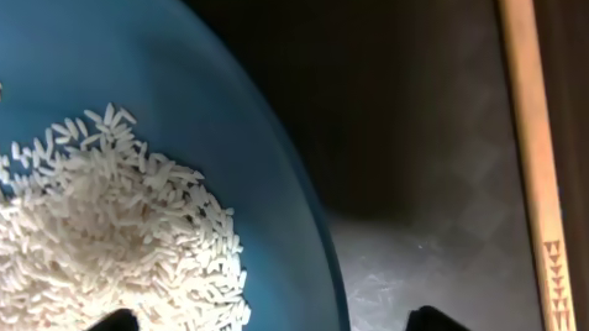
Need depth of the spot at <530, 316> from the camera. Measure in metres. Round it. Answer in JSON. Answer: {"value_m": 0.13}
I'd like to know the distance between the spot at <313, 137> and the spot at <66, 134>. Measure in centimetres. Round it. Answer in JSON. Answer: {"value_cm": 7}
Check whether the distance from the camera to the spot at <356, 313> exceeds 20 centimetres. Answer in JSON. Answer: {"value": false}
